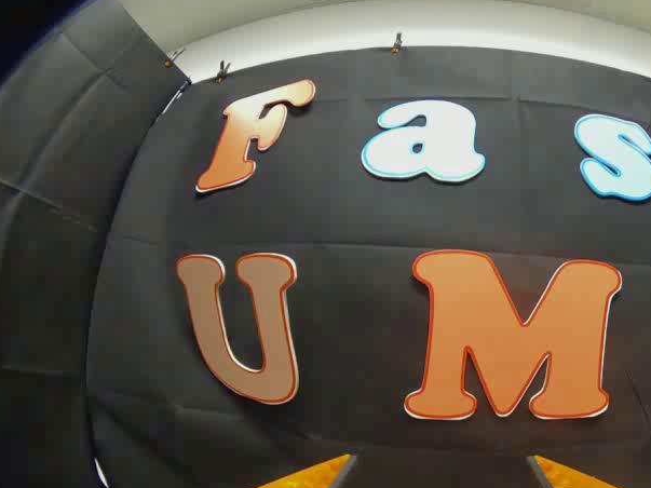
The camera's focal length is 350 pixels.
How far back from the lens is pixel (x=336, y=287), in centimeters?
58.0 centimeters

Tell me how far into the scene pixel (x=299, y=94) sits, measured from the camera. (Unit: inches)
29.4 inches

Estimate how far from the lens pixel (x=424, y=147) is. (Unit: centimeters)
61.4 centimeters

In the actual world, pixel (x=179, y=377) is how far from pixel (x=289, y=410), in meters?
0.273 meters

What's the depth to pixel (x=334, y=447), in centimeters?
52.8 centimeters

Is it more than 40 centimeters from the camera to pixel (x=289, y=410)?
yes

